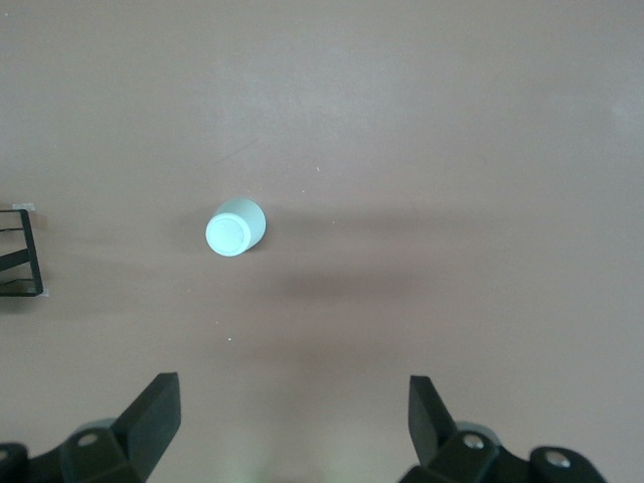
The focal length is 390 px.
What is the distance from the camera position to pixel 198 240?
1.889 feet

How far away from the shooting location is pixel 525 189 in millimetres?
558

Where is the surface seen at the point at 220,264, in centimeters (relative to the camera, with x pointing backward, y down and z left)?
(-58.4, 3.2, 15.6)

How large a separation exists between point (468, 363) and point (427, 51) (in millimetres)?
471

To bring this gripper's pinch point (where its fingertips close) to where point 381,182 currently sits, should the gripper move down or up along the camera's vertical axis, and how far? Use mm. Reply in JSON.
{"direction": "up", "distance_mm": 146}

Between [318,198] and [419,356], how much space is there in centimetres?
29.8

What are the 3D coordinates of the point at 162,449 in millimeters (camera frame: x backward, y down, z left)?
(-132, 71, 55)

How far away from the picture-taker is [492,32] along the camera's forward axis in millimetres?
510

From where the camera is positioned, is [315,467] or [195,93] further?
[315,467]

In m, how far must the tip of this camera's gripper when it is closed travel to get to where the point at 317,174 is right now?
0.420

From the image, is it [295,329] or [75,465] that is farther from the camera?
[295,329]

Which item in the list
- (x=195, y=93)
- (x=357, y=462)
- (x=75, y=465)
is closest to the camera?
(x=75, y=465)

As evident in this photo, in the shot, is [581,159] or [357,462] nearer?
[581,159]

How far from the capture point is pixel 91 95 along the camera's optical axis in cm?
52.7

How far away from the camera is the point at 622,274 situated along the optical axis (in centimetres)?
58.7

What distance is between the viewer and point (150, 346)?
2.020ft

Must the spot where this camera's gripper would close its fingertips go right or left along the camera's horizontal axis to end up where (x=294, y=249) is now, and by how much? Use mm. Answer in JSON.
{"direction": "left", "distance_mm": 34}

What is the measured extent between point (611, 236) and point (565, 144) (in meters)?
0.160

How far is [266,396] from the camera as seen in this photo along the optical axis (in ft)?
2.088

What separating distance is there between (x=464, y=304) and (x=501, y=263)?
0.083 metres

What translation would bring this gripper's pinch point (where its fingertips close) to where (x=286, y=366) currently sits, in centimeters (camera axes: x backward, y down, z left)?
(-46.0, 13.9, 5.1)

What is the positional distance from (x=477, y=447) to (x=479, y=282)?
527 millimetres

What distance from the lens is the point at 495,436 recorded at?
654 mm

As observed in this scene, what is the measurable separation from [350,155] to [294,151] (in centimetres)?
7.9

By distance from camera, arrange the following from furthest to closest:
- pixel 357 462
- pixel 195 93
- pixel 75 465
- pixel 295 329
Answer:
pixel 357 462 > pixel 295 329 > pixel 195 93 > pixel 75 465

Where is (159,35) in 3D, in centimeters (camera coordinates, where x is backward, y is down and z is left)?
(-51.0, -27.4, 21.8)

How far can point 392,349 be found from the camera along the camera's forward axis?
2.023ft
